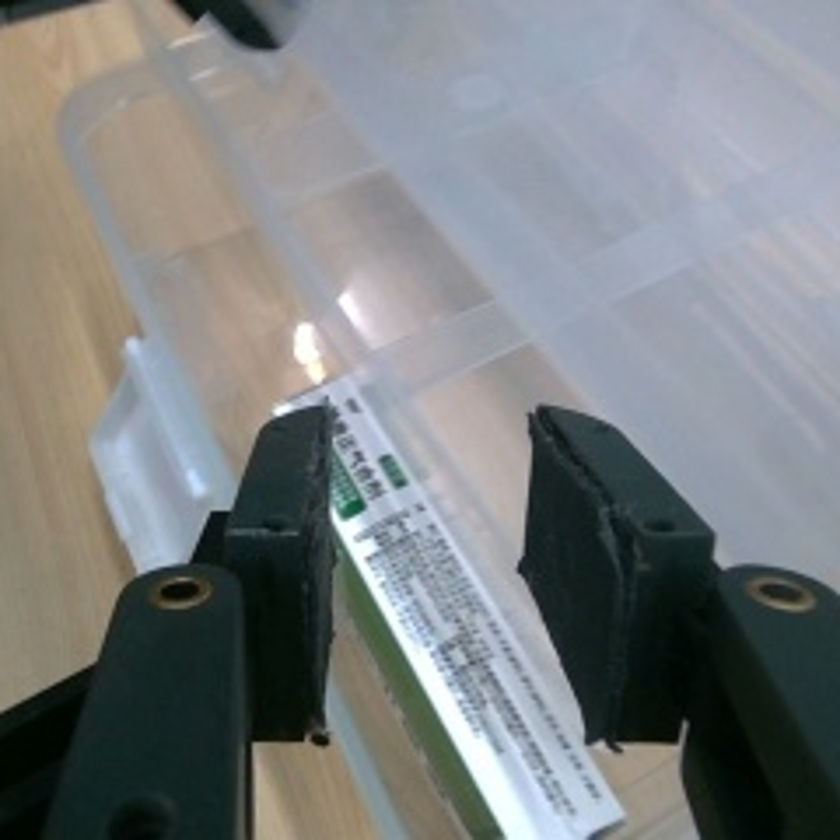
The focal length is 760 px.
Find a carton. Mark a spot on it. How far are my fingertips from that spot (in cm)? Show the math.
Where the fingertips would meet: pixel (425, 464), depth ≈ 11.2 cm
Carton: pixel (449, 645), depth ≈ 19.0 cm
Ahead = object depth - fingertip depth = 19.0 - 11.2 = 7.8 cm
Right of the fingertips ≈ 1.2 cm
Down from the fingertips ≈ 5.0 cm
Total distance = √(ahead² + right² + down²) = √(7.8² + 1.2² + 5.0²) = 9.3 cm
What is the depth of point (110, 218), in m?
0.27
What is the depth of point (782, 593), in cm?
7.1
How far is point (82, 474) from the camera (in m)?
0.32
